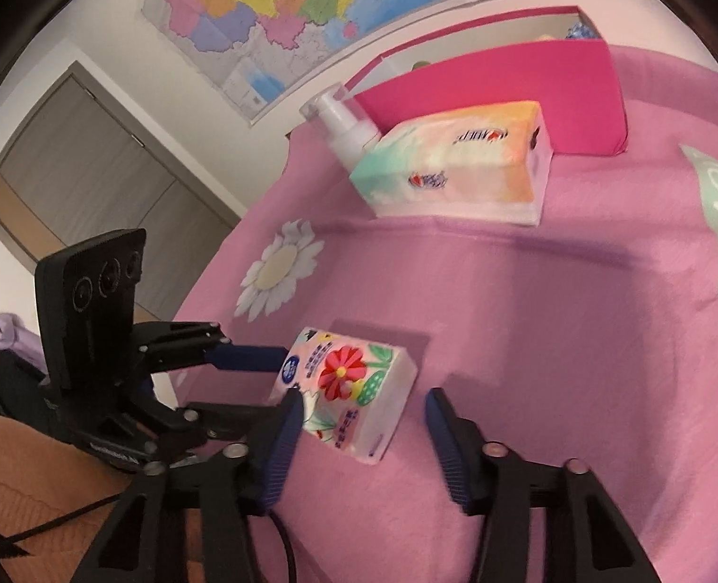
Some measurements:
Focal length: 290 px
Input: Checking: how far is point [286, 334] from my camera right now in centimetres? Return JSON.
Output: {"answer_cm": 22.7}
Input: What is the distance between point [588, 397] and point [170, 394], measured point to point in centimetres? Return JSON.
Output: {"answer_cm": 40.3}
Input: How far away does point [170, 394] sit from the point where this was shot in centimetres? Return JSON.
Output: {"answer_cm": 29.5}
